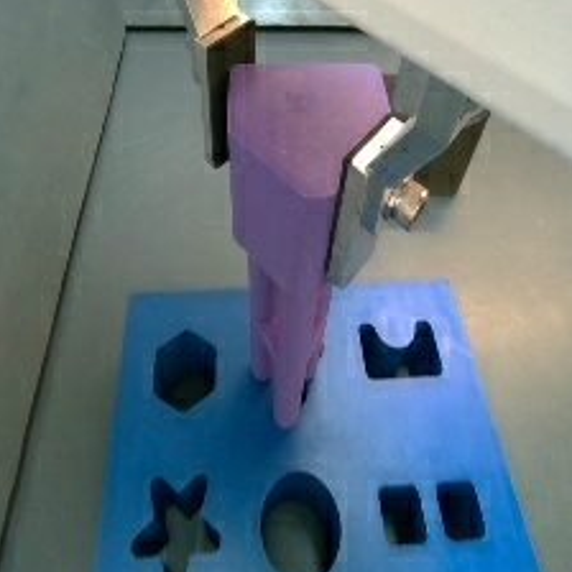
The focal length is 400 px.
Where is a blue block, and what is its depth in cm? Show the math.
Pixel: (404, 468)
Endpoints: (111, 441), (496, 441)
Apparent span = 496 - 111 = 385 px
Actual span ≈ 22.5 cm
Distance from the camera = focal length · actual span / apparent span = 400 · 22.5 / 385 = 23.4 cm
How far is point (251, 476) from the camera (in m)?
0.223
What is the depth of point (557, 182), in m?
0.405
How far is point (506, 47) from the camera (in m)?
0.061
